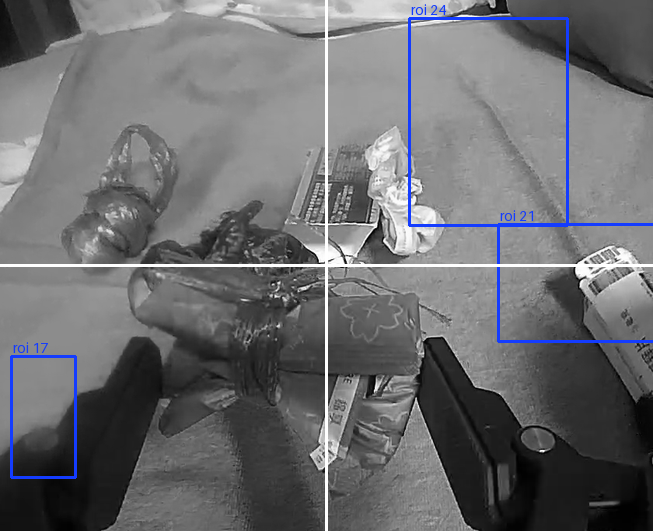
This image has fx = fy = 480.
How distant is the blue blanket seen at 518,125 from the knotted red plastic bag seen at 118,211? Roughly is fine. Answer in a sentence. Going straight from the knotted red plastic bag seen at 118,211 to the blue blanket seen at 518,125 covers 34 cm.
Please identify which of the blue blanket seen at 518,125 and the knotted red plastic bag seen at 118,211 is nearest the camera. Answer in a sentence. The blue blanket seen at 518,125 and the knotted red plastic bag seen at 118,211 differ in depth, and the closer of them is the knotted red plastic bag.
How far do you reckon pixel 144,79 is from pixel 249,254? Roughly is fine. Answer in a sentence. The distance from pixel 144,79 to pixel 249,254 is 41 cm.
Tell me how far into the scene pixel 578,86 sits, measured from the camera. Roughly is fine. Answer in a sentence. The distance from the camera to pixel 578,86 comes out to 44 cm.
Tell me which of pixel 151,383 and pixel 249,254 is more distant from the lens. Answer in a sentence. Of pixel 151,383 and pixel 249,254, the camera is farther from pixel 249,254.
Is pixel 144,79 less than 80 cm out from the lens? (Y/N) Y
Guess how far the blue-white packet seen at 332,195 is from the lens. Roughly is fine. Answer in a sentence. From the lens, the blue-white packet seen at 332,195 is about 31 cm away.
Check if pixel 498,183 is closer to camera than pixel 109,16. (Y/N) Y
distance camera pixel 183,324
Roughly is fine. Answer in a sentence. The depth of pixel 183,324 is 11 cm.
